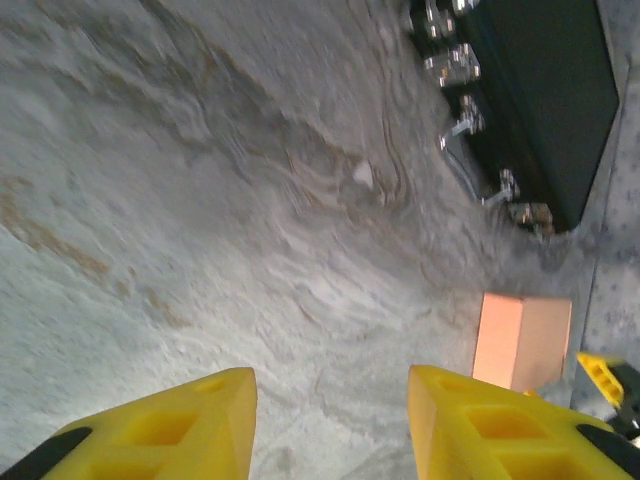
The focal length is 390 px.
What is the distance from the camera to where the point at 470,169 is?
39.1 cm

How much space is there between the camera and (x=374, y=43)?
293 mm

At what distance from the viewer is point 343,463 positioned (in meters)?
0.310

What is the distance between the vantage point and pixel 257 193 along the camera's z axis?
0.789 ft

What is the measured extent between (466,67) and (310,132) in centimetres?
13.5

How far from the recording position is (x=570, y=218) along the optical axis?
40.3 centimetres

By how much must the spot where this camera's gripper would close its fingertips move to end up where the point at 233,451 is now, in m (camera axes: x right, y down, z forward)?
(-0.019, 0.005, -0.018)

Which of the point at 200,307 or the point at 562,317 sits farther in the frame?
the point at 562,317

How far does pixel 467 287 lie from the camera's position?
16.03 inches

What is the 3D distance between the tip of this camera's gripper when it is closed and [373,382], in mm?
249

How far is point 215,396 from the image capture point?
7.4 cm

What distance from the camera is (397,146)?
12.55 inches

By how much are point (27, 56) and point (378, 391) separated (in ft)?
1.030

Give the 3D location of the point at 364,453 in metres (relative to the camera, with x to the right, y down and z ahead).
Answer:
(0.033, 0.178, 0.326)

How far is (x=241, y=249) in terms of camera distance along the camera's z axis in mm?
237

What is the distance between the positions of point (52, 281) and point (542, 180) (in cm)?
38.8

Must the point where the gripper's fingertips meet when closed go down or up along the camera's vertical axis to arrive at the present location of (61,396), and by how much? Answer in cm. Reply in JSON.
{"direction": "down", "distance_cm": 3.8}

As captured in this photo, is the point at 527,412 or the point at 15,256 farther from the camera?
the point at 15,256

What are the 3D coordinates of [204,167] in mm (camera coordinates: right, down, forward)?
(-67, -41, 218)

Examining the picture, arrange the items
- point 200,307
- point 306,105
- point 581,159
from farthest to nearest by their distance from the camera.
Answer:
point 581,159 > point 306,105 > point 200,307

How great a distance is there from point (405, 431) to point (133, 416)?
34.1 centimetres

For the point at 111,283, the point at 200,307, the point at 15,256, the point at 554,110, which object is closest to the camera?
the point at 15,256

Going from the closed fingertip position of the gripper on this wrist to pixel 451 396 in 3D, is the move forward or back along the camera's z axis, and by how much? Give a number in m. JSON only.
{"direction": "back", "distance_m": 0.020}

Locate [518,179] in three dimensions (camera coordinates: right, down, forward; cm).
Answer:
(18.8, -5.9, 38.0)

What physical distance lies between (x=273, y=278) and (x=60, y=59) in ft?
0.515

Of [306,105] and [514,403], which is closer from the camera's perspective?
[514,403]

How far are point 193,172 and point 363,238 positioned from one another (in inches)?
5.49
